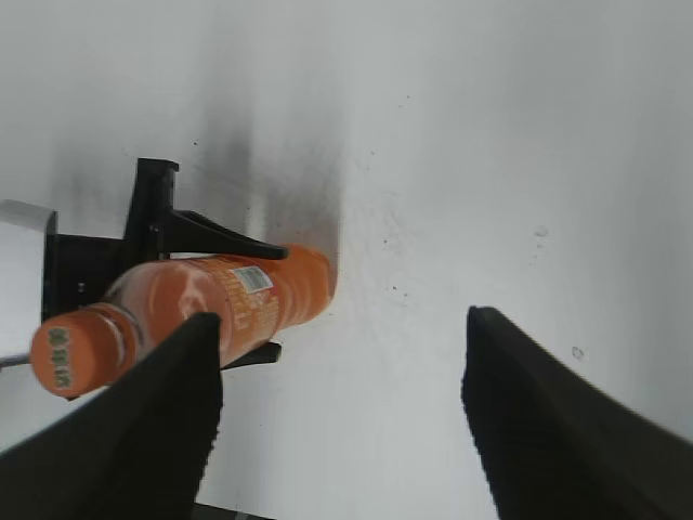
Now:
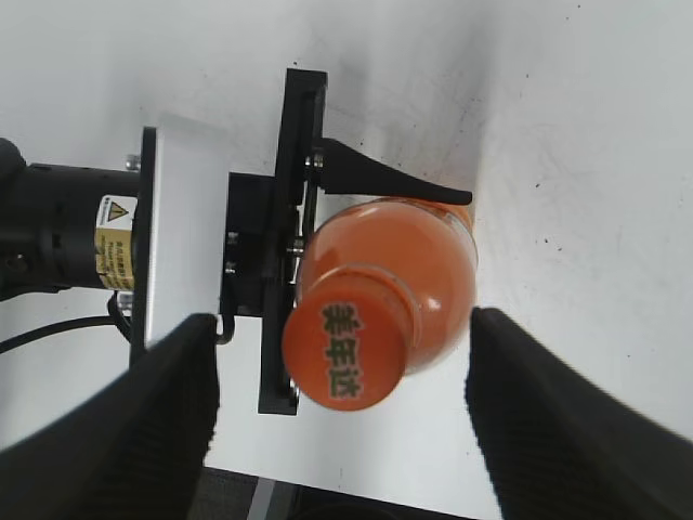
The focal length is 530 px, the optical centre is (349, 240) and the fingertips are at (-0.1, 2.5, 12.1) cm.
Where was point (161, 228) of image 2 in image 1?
out of view
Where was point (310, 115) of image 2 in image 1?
[159, 192]
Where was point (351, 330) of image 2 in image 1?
[64, 344]
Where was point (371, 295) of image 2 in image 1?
[80, 322]
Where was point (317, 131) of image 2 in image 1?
[166, 204]
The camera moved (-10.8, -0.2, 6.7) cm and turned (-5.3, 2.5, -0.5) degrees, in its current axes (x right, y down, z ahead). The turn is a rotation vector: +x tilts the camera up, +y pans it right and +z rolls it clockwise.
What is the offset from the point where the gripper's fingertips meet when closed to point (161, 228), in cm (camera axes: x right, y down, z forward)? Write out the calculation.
In image 1: out of view, so can't triangulate
Depth by eye ~ 15.7 cm
Right of the camera = (x - centre x) * depth / focal length = (161 - 349) * 15.7 / 530 = -5.6 cm
Down from the camera = (y - centre y) * depth / focal length = (228 - 240) * 15.7 / 530 = -0.4 cm
From the fingertips = (right, down, depth) - fingertips = (-5.6, -0.4, 15.7) - (-0.1, 2.5, 12.1) = (-5.5, -2.9, 3.6) cm
Between the fingers? no
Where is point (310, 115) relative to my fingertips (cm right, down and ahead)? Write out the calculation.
In image 1: (159, 192)
Lens distortion: small
With the camera's turn undone = (159, 192) rotated by (5.3, -2.5, 0.5) degrees = (130, 139)
Disparity in x = 130 - 310 = -180 px
Pixels from centre = 130 - 349 = -219 px
Depth = (focal length * move right - pixels from centre * move ahead) / disparity = (530 * (-10.8) - (-219) * 6.7) / (-180) = (-5724 - (-1467.3)) / (-180) = -4256.7 / (-180) = 23.6 cm
Right of the camera = (x - centre x) * depth / focal length = (310 - 349) * 23.6 / 530 = -1.7 cm
Down from the camera = (y - centre y) * depth / focal length = (115 - 240) * 23.6 / 530 = -5.6 cm
From the fingertips = (right, down, depth) - fingertips = (-1.7, -5.6, 23.6) - (-0.1, 2.5, 12.1) = (-1.6, -8.1, 11.5) cm
Between the fingers? no
